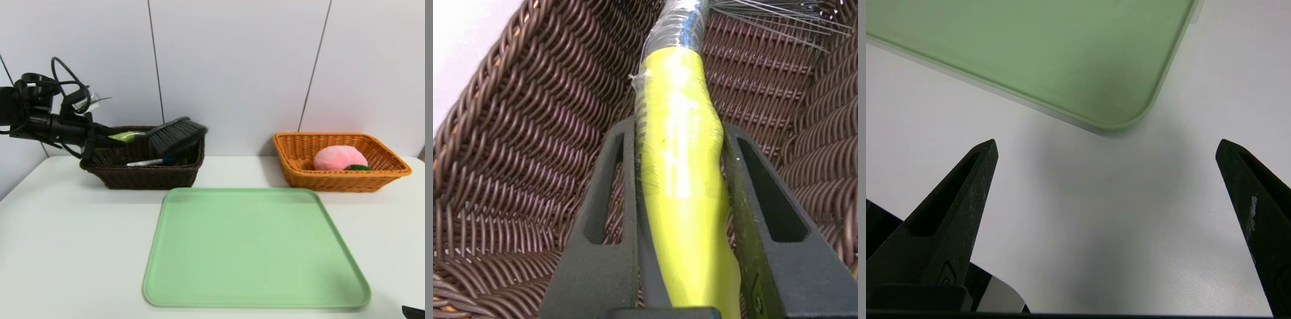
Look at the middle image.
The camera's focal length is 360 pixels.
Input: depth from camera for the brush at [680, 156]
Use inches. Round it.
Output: Approximately 4 in.
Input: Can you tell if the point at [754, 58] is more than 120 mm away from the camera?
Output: yes
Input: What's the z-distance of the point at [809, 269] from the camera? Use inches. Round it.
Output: Its depth is about 3 in.
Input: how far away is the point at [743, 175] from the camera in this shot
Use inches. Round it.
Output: 4 in or so.
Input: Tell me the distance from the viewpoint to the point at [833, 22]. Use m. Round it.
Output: Estimated at 0.24 m.
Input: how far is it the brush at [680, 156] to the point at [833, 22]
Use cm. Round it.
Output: 20 cm or so.
